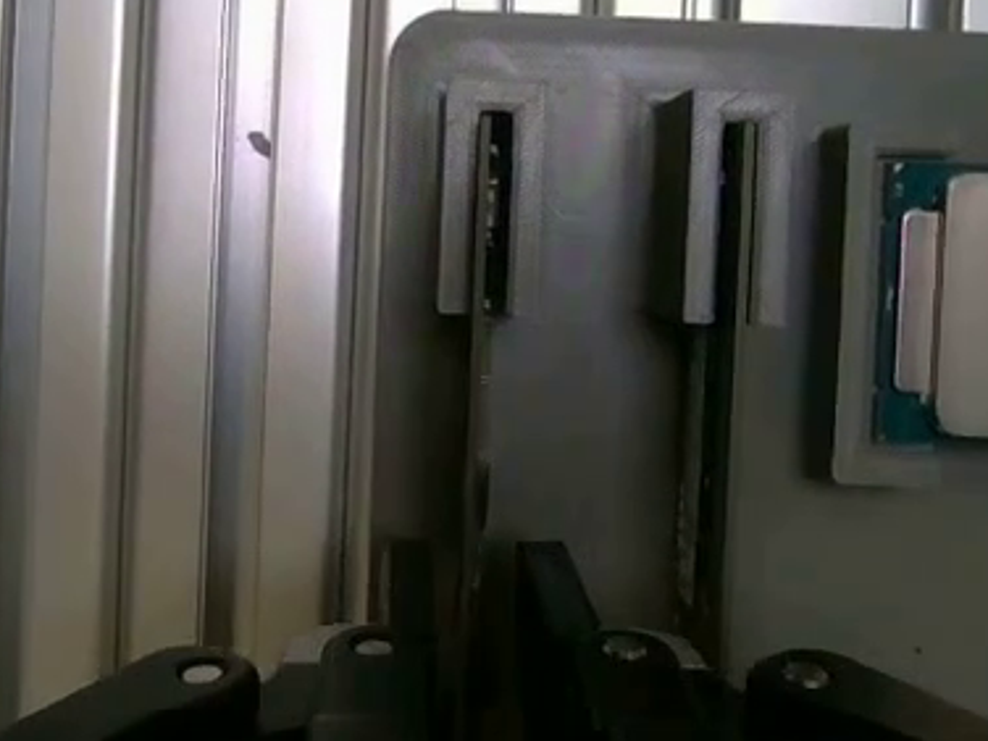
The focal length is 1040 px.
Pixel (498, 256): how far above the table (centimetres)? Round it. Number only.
3
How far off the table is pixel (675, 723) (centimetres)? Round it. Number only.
9
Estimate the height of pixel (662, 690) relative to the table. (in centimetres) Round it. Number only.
9
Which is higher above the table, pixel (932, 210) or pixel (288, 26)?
pixel (932, 210)
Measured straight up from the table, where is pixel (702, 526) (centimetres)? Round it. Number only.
2
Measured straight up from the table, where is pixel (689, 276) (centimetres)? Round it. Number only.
3
